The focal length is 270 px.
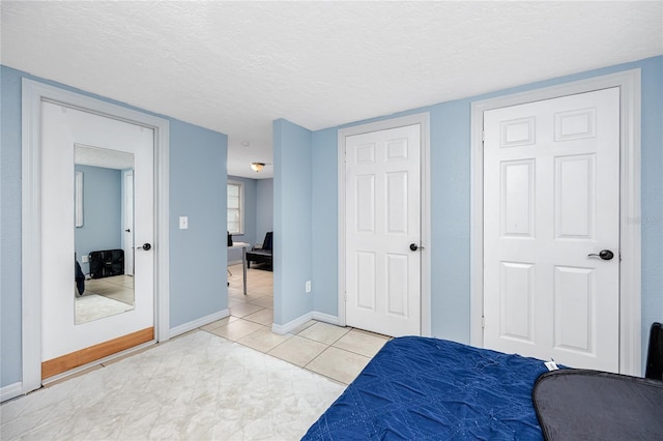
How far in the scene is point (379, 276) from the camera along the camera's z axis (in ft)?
9.70

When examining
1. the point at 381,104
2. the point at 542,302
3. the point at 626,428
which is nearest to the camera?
the point at 626,428

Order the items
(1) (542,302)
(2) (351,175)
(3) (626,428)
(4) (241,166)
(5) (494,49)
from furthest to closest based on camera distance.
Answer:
(4) (241,166) → (2) (351,175) → (1) (542,302) → (5) (494,49) → (3) (626,428)

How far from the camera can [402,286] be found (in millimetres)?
2812

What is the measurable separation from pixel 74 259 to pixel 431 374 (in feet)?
9.22

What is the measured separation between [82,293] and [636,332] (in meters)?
4.24

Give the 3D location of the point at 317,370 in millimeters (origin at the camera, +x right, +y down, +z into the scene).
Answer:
(-116, 1243, 2266)

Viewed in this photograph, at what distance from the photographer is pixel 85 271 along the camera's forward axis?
235 cm

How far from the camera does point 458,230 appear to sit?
8.23ft

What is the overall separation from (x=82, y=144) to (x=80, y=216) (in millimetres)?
612

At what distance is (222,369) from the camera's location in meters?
2.27

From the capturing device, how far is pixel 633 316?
189 centimetres

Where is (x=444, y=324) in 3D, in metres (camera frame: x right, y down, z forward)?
(1.07, 0.98, 2.57)

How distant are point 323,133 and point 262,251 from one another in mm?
3712

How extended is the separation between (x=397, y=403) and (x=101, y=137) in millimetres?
3045

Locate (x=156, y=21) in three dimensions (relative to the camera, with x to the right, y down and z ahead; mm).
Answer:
(-949, -1084, 1482)

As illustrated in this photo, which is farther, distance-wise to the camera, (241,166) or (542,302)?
(241,166)

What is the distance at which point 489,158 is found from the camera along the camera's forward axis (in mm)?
2365

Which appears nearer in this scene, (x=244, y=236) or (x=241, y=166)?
(x=241, y=166)

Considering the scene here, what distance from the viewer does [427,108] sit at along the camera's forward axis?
8.70 ft

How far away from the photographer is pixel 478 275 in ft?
7.90

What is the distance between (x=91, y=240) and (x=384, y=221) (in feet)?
8.96

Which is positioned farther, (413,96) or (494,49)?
(413,96)
